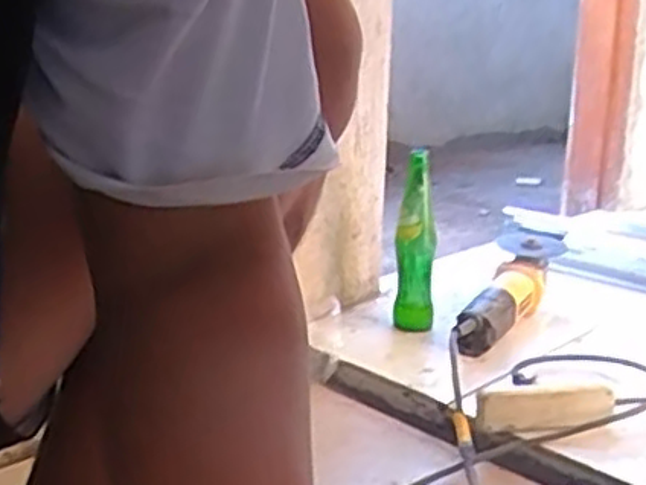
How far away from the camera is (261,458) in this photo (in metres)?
0.345

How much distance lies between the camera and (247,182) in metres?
0.346

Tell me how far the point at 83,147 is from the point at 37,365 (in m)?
0.214

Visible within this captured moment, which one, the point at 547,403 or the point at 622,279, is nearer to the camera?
the point at 547,403

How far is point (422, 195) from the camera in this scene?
3.579 feet

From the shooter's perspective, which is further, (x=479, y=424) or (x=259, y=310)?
(x=479, y=424)

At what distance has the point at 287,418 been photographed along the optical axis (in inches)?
14.10

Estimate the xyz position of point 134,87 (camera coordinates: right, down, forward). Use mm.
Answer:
(-66, -54, 309)

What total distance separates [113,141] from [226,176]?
45mm

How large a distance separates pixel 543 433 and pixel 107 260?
63.6 cm

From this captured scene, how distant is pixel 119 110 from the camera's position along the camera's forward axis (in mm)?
314

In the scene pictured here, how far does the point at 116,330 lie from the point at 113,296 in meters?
0.014

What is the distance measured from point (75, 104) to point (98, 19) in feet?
0.107

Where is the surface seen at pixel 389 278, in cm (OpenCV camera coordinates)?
(10.1, 5.4, 133.8)

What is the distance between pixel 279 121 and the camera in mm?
354

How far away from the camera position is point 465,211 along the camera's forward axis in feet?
7.471

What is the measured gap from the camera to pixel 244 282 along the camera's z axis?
37.1cm

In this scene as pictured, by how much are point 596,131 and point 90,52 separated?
1655 mm

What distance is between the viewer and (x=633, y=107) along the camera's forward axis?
5.704 ft

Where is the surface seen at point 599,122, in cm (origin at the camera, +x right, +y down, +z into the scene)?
(57.2, -24.8, 181.9)

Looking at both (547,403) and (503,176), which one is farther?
(503,176)

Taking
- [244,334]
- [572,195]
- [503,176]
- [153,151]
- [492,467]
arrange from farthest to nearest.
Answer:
1. [503,176]
2. [572,195]
3. [492,467]
4. [244,334]
5. [153,151]

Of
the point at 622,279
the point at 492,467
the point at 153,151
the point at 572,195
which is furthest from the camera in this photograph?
the point at 572,195
